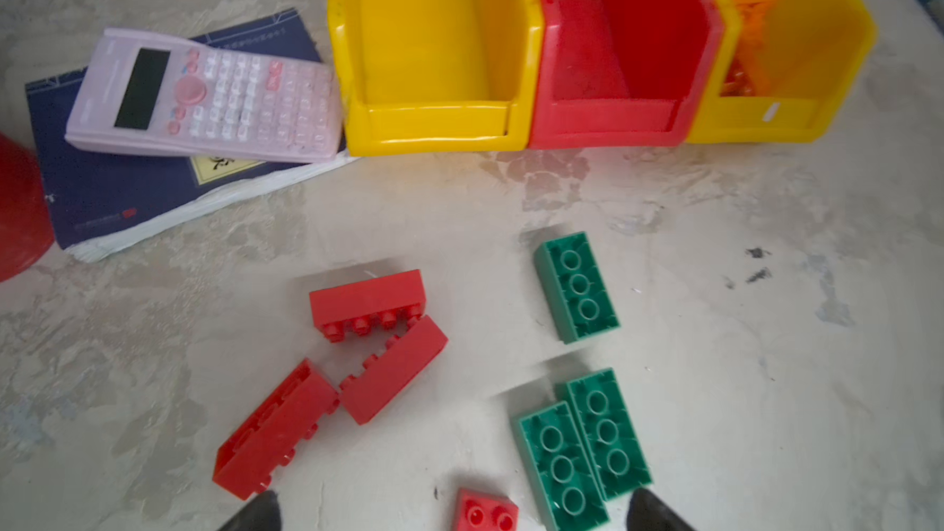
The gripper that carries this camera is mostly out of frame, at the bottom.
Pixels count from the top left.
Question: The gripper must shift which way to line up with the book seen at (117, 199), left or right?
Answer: left

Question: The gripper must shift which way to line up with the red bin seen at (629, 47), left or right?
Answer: right

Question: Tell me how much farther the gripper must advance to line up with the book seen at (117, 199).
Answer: 0.158 m

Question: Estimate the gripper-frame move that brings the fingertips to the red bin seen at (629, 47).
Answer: 0.150 m to the right, 0.131 m up, 0.286 m forward

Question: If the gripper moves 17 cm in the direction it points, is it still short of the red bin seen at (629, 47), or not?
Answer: yes

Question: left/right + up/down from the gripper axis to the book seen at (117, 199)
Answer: 0.199 m to the left, 0.042 m up

